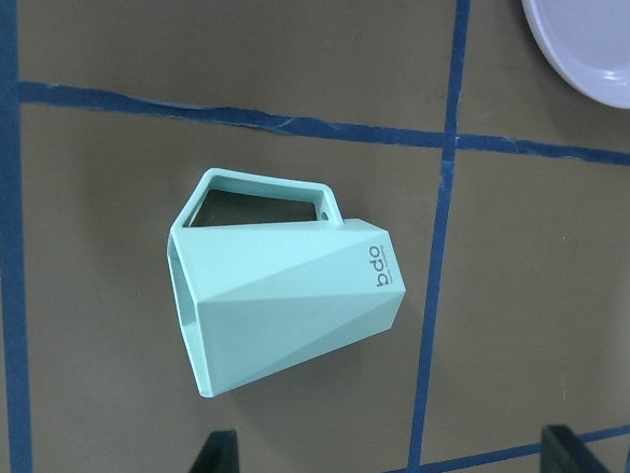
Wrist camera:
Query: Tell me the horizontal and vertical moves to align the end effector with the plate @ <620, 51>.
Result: 18.2 centimeters to the right, 18.4 centimeters up
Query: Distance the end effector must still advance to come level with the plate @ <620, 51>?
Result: 22.1 centimeters
